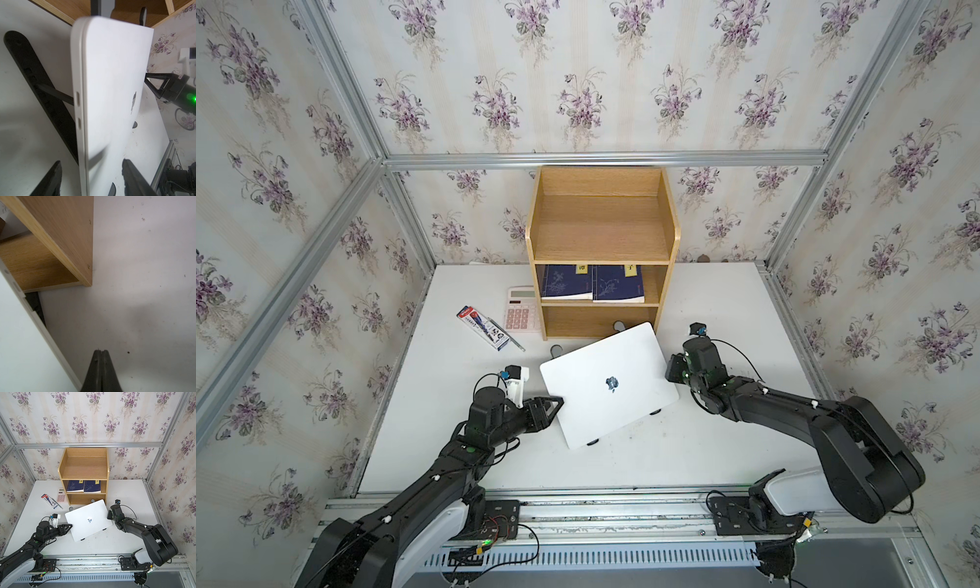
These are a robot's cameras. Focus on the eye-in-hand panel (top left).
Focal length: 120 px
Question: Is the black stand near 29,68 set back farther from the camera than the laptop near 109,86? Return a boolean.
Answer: true

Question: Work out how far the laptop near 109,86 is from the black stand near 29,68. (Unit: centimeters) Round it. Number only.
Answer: 12

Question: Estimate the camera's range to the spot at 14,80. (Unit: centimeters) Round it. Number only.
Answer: 14

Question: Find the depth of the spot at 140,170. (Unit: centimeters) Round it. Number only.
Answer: 31

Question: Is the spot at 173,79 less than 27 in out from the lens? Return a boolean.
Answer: true

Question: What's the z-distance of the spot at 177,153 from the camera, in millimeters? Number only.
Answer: 711

